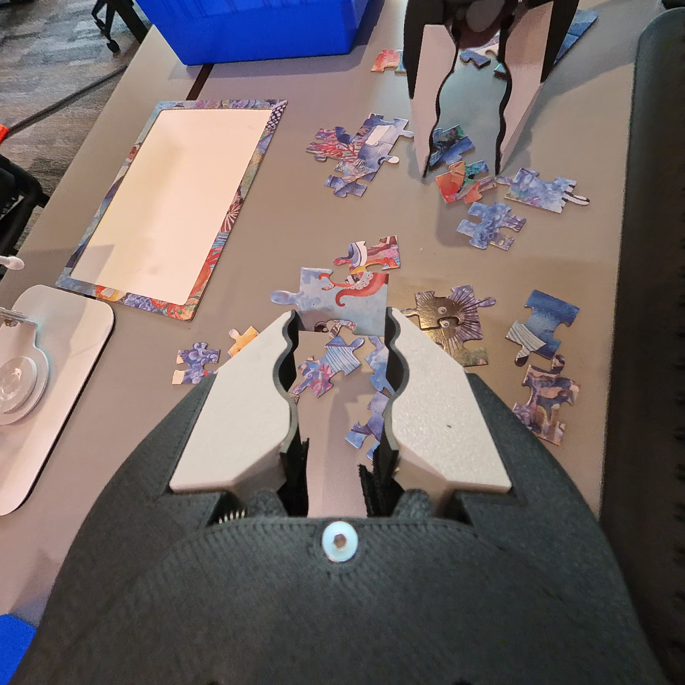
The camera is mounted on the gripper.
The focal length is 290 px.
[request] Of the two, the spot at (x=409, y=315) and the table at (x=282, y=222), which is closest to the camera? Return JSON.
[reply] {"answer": "spot at (x=409, y=315)"}
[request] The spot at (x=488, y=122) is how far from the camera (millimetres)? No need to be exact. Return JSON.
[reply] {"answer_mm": 283}
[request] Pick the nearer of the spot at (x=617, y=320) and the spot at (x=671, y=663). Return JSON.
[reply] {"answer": "spot at (x=671, y=663)"}
